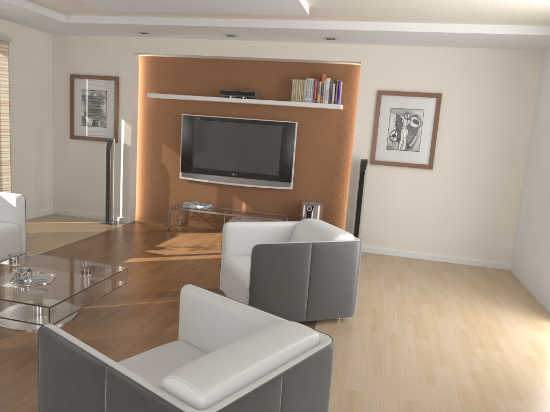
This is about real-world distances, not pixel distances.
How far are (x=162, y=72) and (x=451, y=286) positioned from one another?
4.58 m

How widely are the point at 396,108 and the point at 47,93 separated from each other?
469 cm

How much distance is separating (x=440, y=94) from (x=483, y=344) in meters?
3.09

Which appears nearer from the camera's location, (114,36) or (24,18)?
(24,18)

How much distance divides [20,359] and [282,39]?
174 inches

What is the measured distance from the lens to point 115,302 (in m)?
3.80

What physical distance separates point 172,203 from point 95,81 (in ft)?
6.41

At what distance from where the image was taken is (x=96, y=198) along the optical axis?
6761 mm

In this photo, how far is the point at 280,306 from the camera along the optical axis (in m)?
3.46

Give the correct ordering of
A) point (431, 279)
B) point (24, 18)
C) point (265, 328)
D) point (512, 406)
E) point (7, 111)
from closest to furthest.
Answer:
point (265, 328) → point (512, 406) → point (431, 279) → point (24, 18) → point (7, 111)

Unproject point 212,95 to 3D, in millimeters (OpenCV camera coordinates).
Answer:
(-836, -1487, 6418)

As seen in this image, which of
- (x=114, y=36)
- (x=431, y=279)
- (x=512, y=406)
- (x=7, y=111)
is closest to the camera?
(x=512, y=406)

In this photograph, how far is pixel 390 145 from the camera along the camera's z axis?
574 cm

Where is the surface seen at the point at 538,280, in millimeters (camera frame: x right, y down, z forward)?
(2561, 727, 4620)

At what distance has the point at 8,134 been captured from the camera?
596 centimetres

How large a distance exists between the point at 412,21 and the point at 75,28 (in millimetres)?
4086

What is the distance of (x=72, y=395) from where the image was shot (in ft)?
5.61

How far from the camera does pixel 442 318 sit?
155 inches

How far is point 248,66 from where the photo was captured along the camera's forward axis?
6.25 m

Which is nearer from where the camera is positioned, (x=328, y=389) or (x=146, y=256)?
(x=328, y=389)

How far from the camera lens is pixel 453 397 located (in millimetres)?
2758

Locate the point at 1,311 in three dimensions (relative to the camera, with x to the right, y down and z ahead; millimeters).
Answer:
(-1755, 677, 3055)
